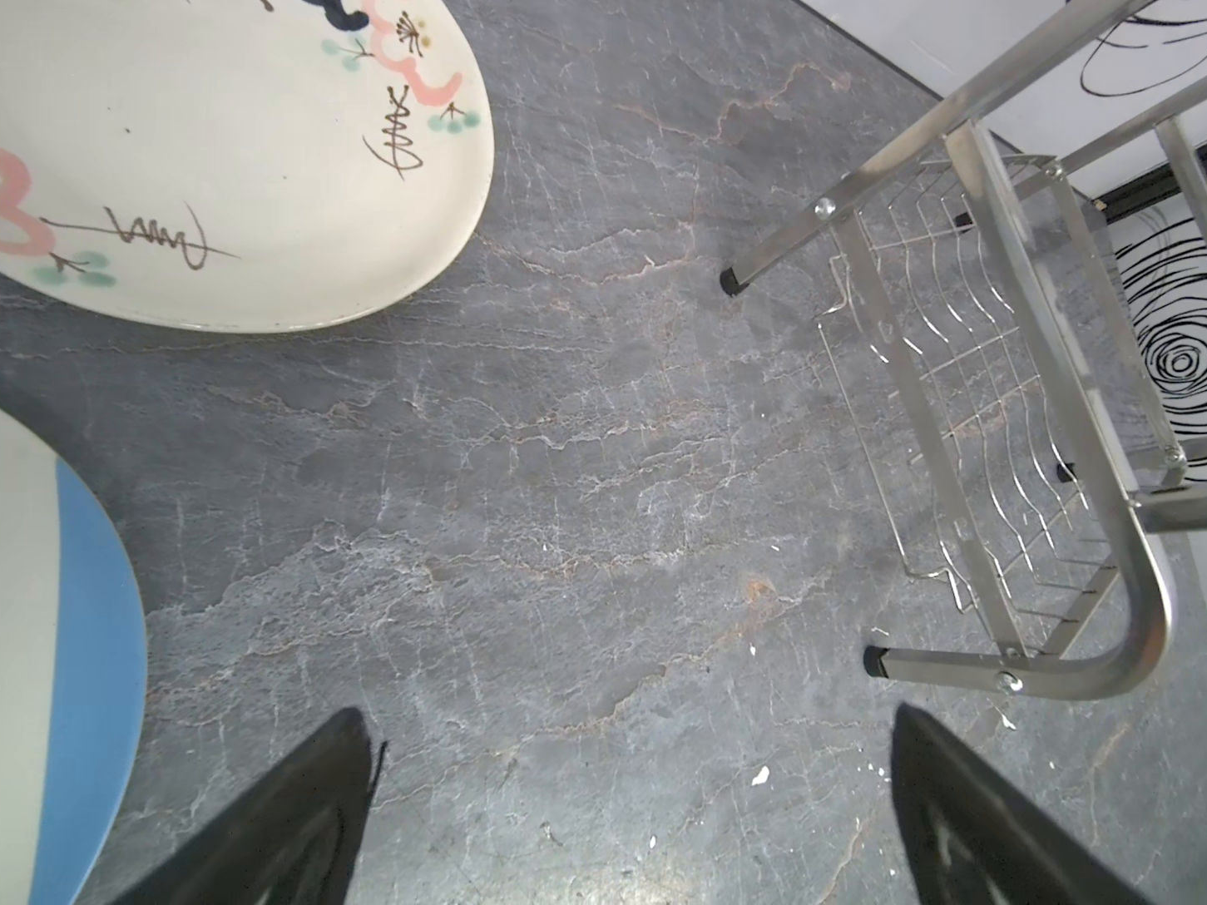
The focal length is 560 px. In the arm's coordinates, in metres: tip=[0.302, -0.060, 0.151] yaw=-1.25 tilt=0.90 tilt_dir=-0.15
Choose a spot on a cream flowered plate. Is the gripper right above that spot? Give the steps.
Cream flowered plate: pixel (170, 106)
Where the gripper would land: (441, 663)
Gap right in the picture ≈ -0.117 m
Gap up in the picture ≈ 0.185 m
Picture right, in the arm's axes = (cos(yaw), sin(yaw)) = (cos(-1.25), sin(-1.25)) = (0.315, -0.949)
Picture up, in the arm's axes = (-sin(yaw), cos(yaw)) = (0.949, 0.315)
Move = gap right × picture right + gap up × picture up = -0.117 × (0.315, -0.949) + 0.185 × (0.949, 0.315) = (0.139, 0.169) m
Goal = tip + move = (0.302, -0.060) + (0.139, 0.169) = (0.441, 0.109) m
Distance to move = √(0.139² + 0.169²) = 0.219 m
Lined up (within 0.02 m)? 0.219 ≥ 0.02, so no
